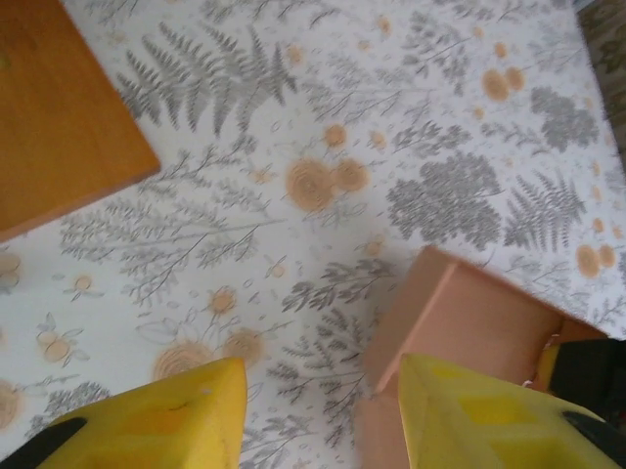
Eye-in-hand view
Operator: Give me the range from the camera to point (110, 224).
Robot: About 25.7 cm from the camera.
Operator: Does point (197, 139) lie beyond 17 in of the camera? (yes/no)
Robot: no
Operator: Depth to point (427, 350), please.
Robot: Its depth is about 27.5 cm.
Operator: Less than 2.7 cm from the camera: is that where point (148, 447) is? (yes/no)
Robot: no
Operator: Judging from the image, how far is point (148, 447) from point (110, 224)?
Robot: Looks like 23.3 cm.
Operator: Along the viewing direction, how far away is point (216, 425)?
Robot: It's roughly 6.9 cm from the lens.
